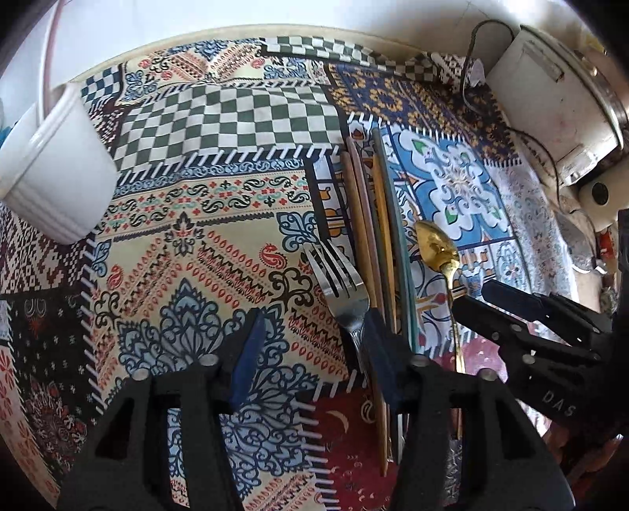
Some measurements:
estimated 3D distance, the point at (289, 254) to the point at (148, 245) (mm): 93
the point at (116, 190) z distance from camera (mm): 133
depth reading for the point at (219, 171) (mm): 155
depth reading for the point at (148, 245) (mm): 128
